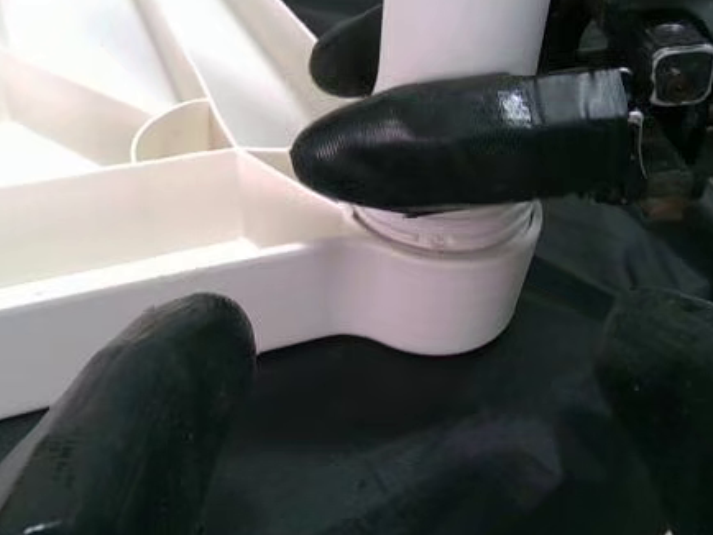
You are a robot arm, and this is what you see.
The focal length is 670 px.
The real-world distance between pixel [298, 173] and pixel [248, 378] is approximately 4.2 centimeters.
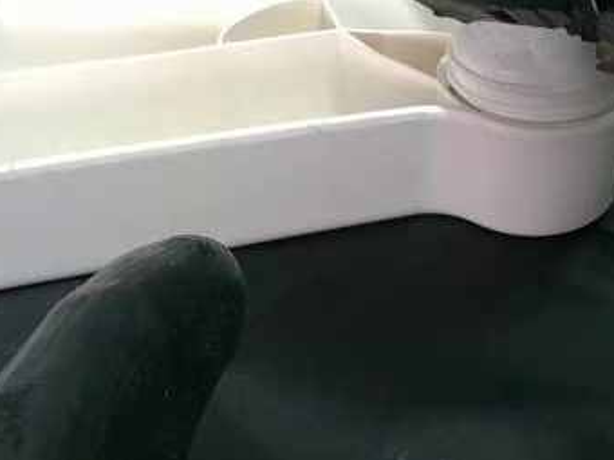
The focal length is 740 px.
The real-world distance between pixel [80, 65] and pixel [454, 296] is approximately 10.1 centimeters.
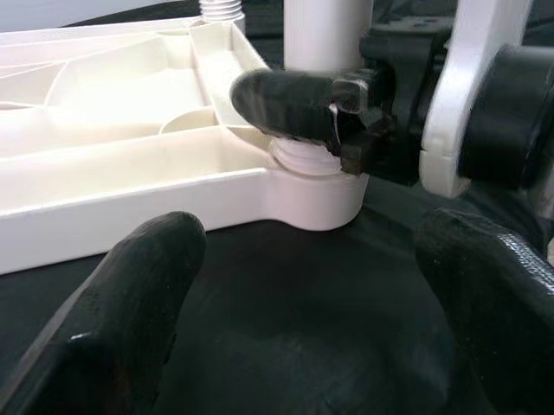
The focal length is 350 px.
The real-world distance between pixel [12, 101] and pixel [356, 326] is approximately 25.3 centimeters.
